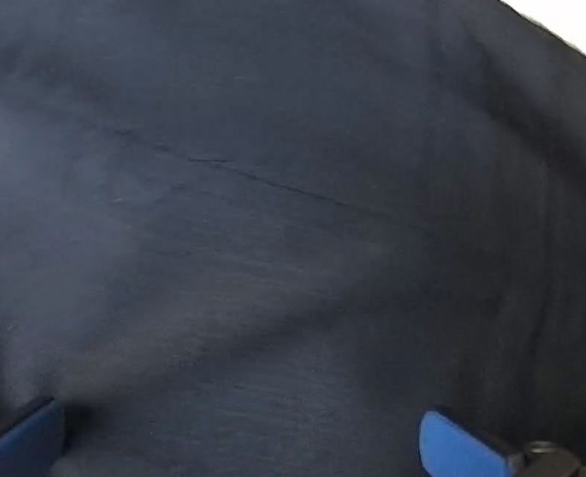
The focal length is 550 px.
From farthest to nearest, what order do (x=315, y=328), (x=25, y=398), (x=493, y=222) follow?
(x=493, y=222)
(x=315, y=328)
(x=25, y=398)

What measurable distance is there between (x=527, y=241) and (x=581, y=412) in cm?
6.7

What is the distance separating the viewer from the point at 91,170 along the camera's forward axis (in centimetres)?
15.4

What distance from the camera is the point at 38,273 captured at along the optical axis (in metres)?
0.139

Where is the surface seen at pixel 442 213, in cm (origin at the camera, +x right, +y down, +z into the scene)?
(5.2, -0.9, 18.6)

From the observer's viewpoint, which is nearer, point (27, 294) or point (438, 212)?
point (27, 294)

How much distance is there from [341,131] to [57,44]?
0.332 ft

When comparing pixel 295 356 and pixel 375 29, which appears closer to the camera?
pixel 295 356

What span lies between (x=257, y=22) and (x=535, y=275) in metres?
0.138

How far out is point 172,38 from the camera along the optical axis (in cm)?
17.9

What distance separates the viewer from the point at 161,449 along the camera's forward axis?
5.24 inches

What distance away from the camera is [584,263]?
0.661ft

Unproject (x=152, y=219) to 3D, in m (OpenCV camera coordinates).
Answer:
(-0.040, -0.006, 0.154)

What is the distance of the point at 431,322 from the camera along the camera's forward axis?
169 mm

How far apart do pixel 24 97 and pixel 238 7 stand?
8.6cm

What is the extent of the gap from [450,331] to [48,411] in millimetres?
122

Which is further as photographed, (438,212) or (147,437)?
(438,212)

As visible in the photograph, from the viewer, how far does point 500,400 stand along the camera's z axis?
16.8 centimetres

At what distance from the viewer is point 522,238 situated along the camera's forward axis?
0.195 meters

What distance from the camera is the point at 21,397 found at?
0.127 m

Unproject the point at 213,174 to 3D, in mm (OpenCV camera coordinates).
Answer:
(-24, -19, 165)

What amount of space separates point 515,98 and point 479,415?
0.137m

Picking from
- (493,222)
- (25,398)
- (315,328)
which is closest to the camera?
(25,398)
